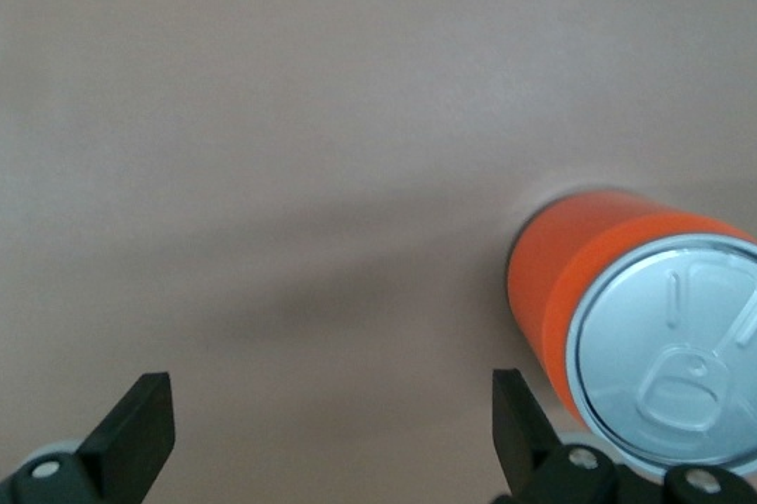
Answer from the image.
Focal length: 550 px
Input: Lateral shift needed to align the end effector with the orange can @ <667, 327>?
(A) right: 20.7 centimeters
(B) left: 20.7 centimeters
Output: (A)
Input: Along the approach vector, what's the offset from the TCP to the orange can @ <667, 327>?
(A) 28.4 centimeters
(B) 11.6 centimeters
(C) 18.1 centimeters
Output: (C)
